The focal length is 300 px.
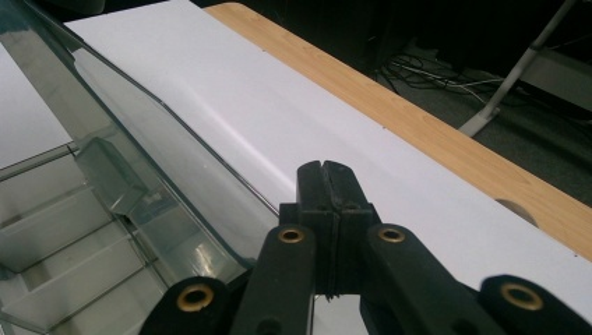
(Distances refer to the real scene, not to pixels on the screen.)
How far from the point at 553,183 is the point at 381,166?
1420mm

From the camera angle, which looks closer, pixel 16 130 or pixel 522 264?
pixel 522 264

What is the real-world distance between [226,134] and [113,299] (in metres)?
0.17

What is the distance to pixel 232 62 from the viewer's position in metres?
0.39

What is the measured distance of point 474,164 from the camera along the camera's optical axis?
13.55 inches

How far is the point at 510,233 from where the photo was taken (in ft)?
0.86

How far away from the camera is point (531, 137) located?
1.48 meters

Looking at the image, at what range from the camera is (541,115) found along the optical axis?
1614 mm

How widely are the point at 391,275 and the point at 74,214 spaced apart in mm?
216

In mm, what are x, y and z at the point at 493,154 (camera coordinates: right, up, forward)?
(235, 16, 358)

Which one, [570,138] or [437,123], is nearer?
[437,123]

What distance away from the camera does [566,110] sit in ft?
5.23

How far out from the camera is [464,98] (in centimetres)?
162.7

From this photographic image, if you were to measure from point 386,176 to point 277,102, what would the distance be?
146mm

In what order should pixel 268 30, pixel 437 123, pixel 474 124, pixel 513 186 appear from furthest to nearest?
1. pixel 474 124
2. pixel 268 30
3. pixel 437 123
4. pixel 513 186

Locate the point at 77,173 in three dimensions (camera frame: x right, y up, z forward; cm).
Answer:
(-17.0, -0.5, 23.5)

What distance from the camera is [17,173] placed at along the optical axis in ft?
0.67

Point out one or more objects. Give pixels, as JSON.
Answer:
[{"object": "lid", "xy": [138, 152]}]
